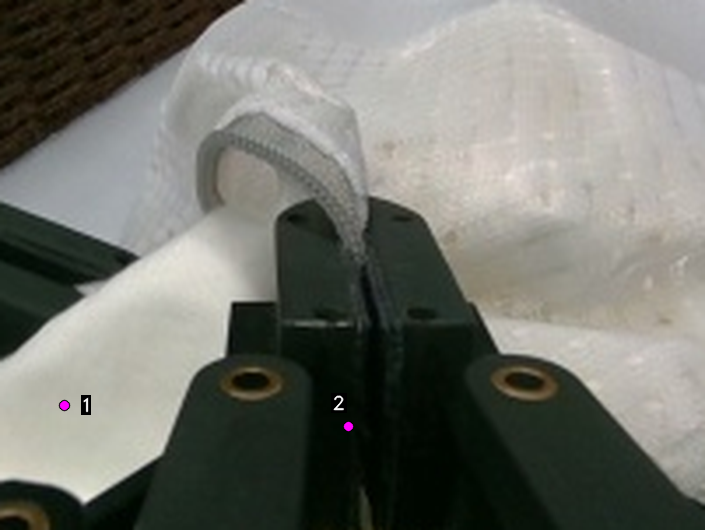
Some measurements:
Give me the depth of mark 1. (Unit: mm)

~114 mm

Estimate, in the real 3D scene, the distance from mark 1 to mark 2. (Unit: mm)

~54 mm

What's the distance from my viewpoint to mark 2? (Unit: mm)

~82 mm

